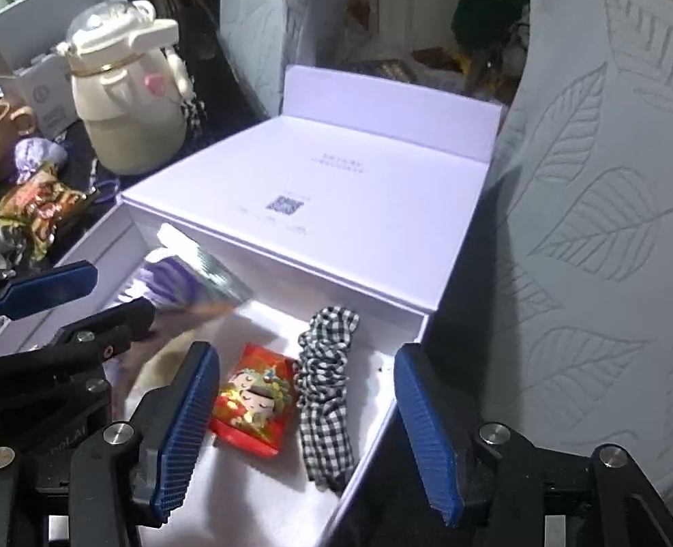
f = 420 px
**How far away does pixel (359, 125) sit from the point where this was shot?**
Approx. 39.0 centimetres.

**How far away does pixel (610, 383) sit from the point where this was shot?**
Approx. 31.6 centimetres.

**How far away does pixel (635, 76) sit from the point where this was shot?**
Approx. 26.3 centimetres.

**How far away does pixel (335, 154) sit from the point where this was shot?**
Approx. 33.8 centimetres.

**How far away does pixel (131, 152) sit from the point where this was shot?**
Approx. 34.2 centimetres.

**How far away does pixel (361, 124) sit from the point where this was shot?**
Approx. 38.9 centimetres.

